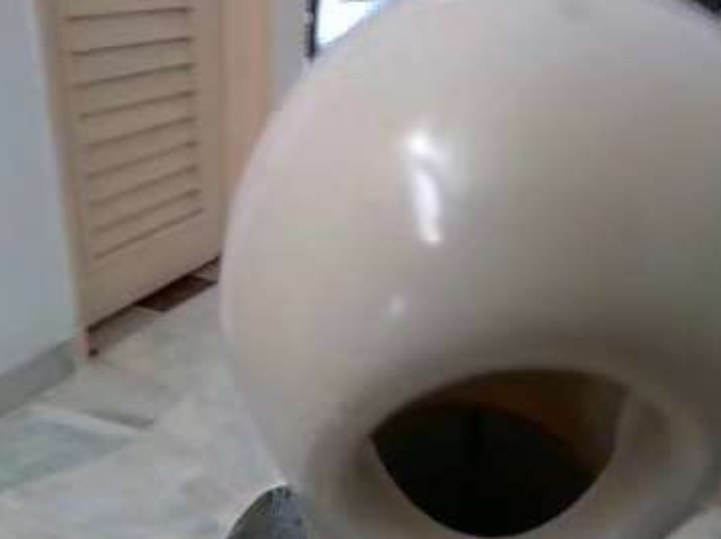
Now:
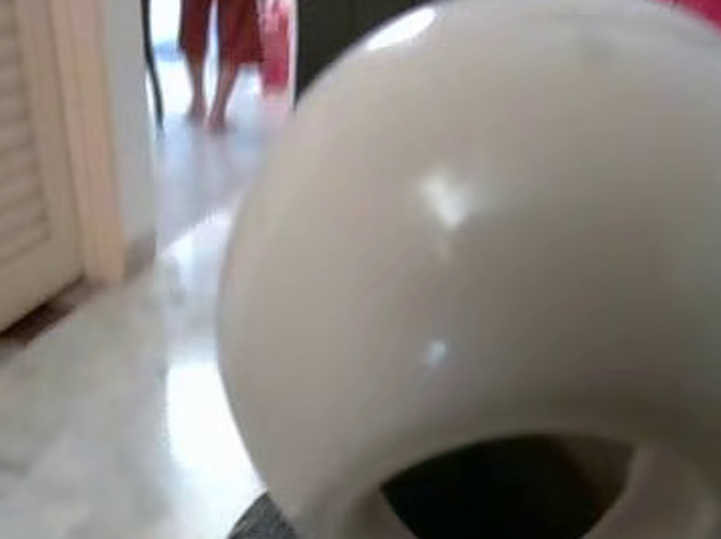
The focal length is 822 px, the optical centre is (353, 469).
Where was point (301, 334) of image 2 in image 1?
moved
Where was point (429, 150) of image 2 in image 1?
moved
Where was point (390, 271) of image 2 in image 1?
moved
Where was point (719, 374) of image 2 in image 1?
on the gripper
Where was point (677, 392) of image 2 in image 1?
on the gripper
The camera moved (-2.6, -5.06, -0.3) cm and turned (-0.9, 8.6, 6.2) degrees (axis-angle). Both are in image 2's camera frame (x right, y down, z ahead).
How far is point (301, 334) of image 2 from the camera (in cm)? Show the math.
In image 1: it moved, so can't triangulate
Depth by eye ~ 5.4 cm
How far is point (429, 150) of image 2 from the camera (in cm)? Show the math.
In image 1: it moved, so can't triangulate
Depth by eye ~ 4.9 cm
